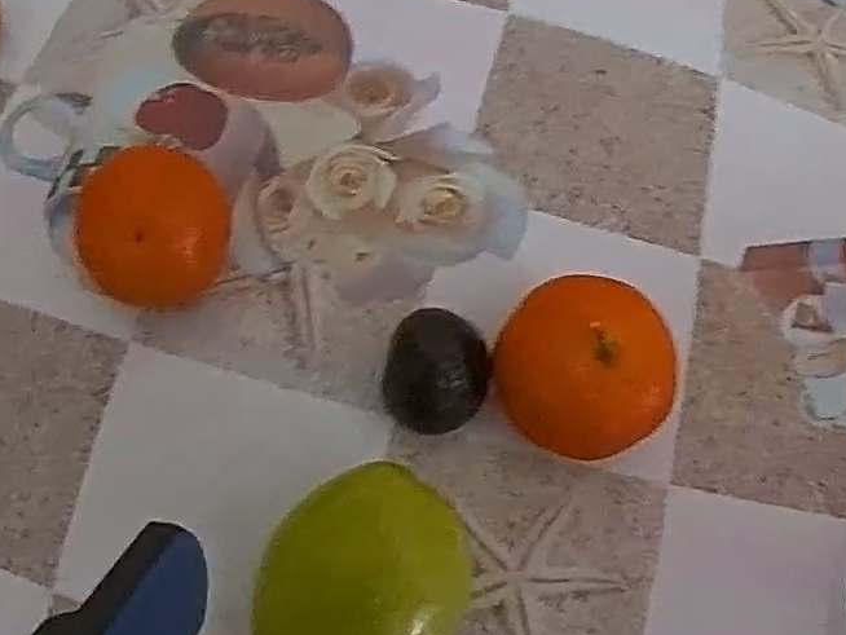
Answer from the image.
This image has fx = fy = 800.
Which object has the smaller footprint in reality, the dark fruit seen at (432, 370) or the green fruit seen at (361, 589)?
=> the dark fruit
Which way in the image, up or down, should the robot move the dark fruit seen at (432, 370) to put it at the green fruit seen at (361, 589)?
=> down
